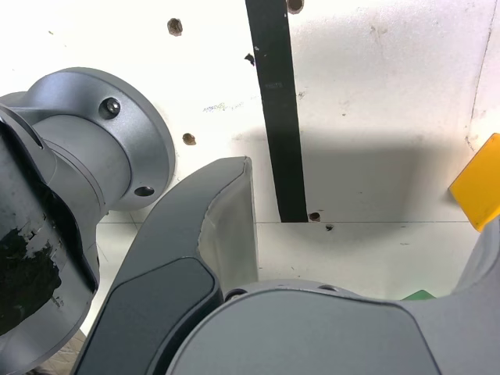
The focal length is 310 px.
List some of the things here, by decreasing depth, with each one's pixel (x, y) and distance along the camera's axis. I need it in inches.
- green object: [422, 294], 9.7 in
- yellow block: [476, 190], 6.5 in

